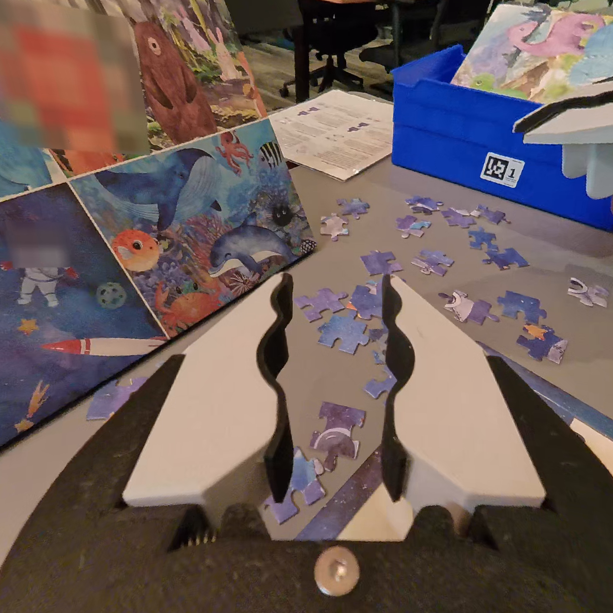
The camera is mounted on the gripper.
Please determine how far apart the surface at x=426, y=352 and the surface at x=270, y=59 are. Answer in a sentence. The segment joining the surface at x=426, y=352 and the surface at x=270, y=59 has a length of 4.274 metres.
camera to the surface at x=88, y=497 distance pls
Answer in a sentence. The camera depth at the surface at x=88, y=497 is 0.066 metres.
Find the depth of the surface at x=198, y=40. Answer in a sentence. The surface at x=198, y=40 has a depth from the camera of 0.267 metres.
